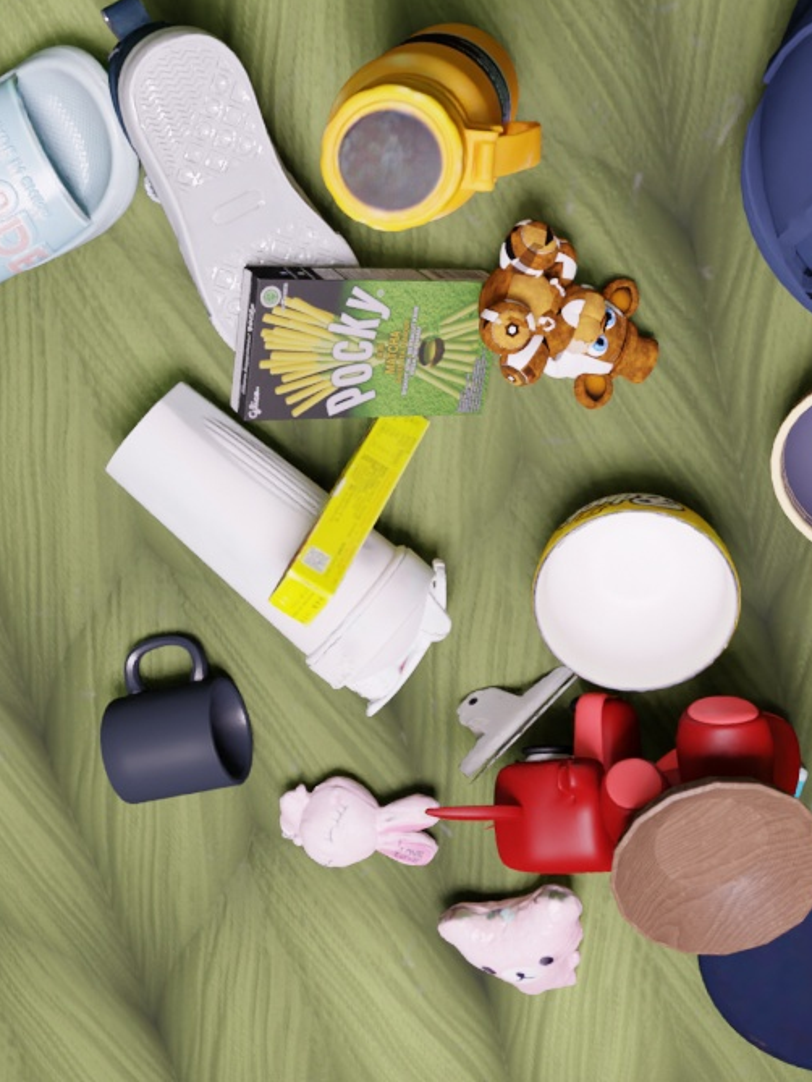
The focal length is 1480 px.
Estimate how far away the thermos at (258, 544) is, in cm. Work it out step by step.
Opposite edges: (126, 436), (427, 652)
True size parallel to the image plane ≈ 22.4 cm
Size in pixels = √((427 - 126)² + (652 - 436)²) = 370 px
Depth = focal length × true size / size in pixels = 1480 × 22.4 / 370 = 89.6 cm
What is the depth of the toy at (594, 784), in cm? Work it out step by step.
Opposite edges: (444, 820), (746, 699)
True size parallel to the image plane ≈ 19.5 cm
Size in pixels = √((746 - 444)² + (820 - 699)²) = 325 px
Depth = focal length × true size / size in pixels = 1480 × 19.5 / 325 = 88.8 cm
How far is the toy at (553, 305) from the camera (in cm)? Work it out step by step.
Opposite edges: (487, 276), (646, 378)
True size parallel to the image plane ≈ 10.4 cm
Size in pixels = √((646 - 487)² + (378 - 276)²) = 189 px
Depth = focal length × true size / size in pixels = 1480 × 10.4 / 189 = 81.4 cm
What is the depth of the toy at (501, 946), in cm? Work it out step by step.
Opposite edges: (437, 930), (582, 930)
True size parallel to the image plane ≈ 9.8 cm
Size in pixels = 582 - 437 = 145 px
Depth = focal length × true size / size in pixels = 1480 × 9.8 / 145 = 100.0 cm
